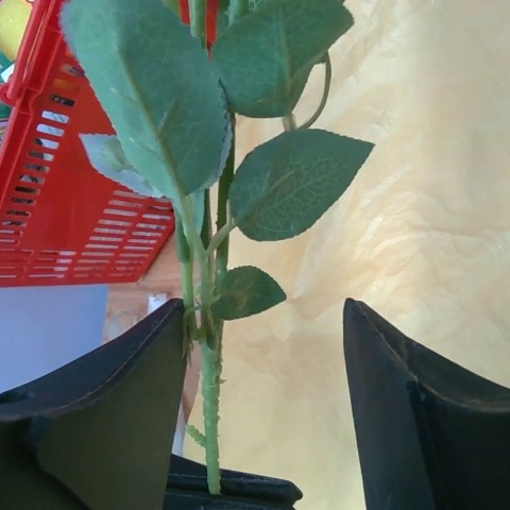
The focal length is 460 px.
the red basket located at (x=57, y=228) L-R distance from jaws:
left by 9.3 inches
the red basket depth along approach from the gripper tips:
10.8 inches
